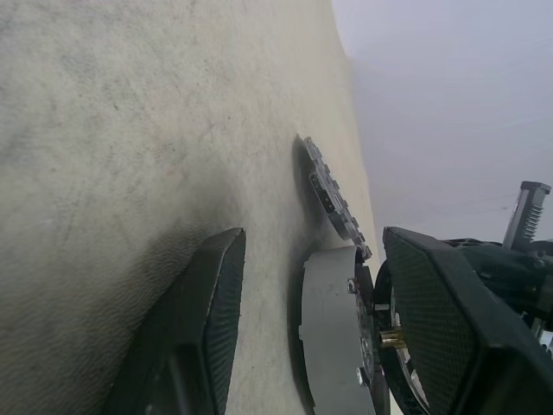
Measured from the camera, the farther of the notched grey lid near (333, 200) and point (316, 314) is the notched grey lid near (333, 200).
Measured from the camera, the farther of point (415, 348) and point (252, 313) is point (252, 313).
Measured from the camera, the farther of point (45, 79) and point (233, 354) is point (233, 354).
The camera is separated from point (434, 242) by eighty-four millimetres.
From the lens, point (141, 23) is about eighty-three millimetres away.
